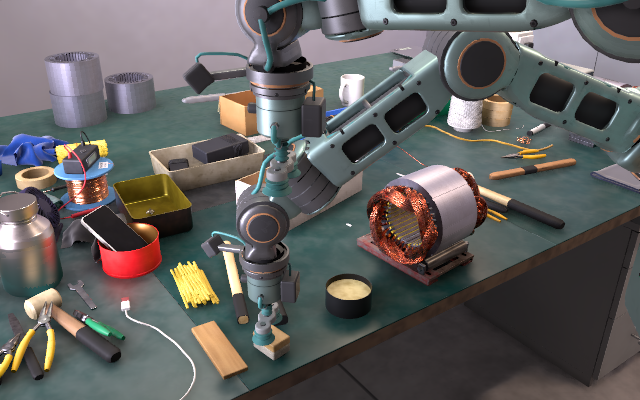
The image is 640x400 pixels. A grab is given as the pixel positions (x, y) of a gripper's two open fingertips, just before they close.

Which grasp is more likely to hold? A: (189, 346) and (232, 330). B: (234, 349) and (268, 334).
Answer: A

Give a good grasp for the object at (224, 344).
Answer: [[199, 356], [236, 342]]

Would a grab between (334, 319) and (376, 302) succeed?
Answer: Yes

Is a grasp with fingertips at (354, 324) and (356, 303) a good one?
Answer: Yes

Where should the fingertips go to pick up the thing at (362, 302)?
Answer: [[322, 309], [375, 311]]

